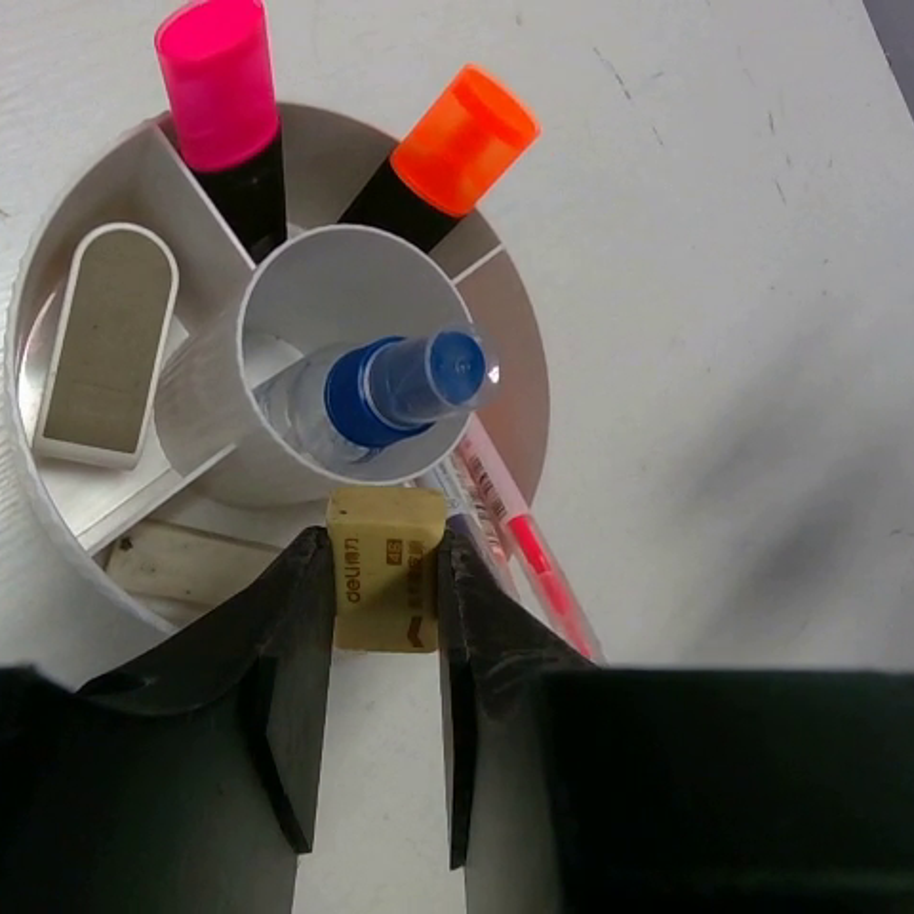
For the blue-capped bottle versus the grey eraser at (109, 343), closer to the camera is the blue-capped bottle.
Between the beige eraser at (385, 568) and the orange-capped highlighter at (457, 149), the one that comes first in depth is the beige eraser.
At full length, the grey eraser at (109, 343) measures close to 6.5 cm.
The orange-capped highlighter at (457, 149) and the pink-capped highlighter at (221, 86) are 6.2 cm apart.
